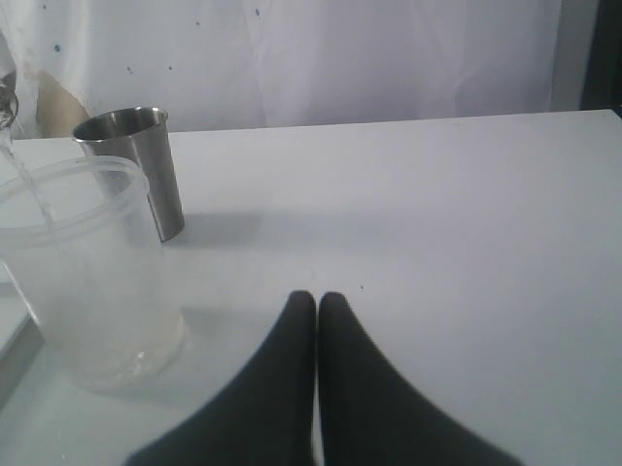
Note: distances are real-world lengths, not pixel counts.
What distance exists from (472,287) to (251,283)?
0.178 m

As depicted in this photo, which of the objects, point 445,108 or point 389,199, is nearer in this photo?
point 389,199

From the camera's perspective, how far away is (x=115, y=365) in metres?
0.299

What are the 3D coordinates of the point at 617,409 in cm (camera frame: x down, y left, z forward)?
(10.8, -17.0, 26.6)

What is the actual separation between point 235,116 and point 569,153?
18.90 inches

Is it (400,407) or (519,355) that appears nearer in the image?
(400,407)

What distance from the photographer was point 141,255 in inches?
10.95

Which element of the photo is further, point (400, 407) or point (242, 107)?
point (242, 107)

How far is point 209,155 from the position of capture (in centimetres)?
68.1

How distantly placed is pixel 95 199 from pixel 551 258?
344 mm

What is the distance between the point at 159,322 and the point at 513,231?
30.8 centimetres

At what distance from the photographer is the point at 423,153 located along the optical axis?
604mm

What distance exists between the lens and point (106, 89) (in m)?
0.784

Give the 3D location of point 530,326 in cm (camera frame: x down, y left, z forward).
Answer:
(7.6, -14.9, 32.7)

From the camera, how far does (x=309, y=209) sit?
1.669 feet

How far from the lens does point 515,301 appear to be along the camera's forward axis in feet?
1.151

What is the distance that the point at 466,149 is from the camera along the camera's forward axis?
1.962 feet

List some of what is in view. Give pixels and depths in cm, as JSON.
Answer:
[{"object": "steel tumbler", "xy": [163, 184], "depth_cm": 45.8}, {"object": "frosted container", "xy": [83, 282], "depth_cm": 25.7}]
